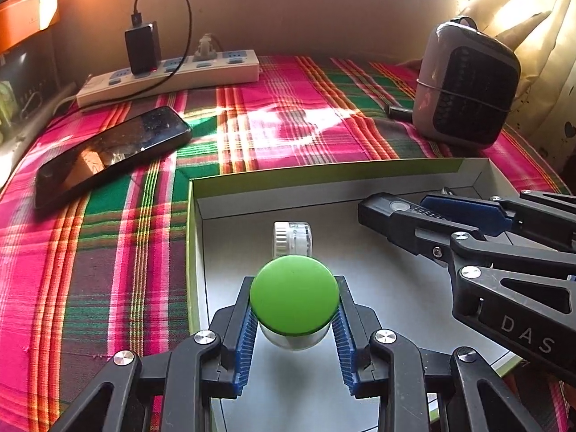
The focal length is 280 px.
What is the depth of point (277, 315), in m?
0.09
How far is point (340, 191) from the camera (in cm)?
18.1
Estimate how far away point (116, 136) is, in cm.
21.4
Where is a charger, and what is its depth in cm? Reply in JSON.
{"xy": [168, 78], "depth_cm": 28.6}
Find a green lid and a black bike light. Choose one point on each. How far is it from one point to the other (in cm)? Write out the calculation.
Green lid: pixel (294, 296), depth ~ 9.8 cm
Black bike light: pixel (386, 211), depth ~ 15.2 cm
Gap across the image ~ 6.2 cm
Depth gap = 15.2 - 9.8 = 5.4 cm
Total distance = sqrt(gap across the image**2 + depth gap**2) = sqrt(6.2**2 + 5.4**2) = 8.2 cm
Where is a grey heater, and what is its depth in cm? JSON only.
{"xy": [464, 83], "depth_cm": 20.8}
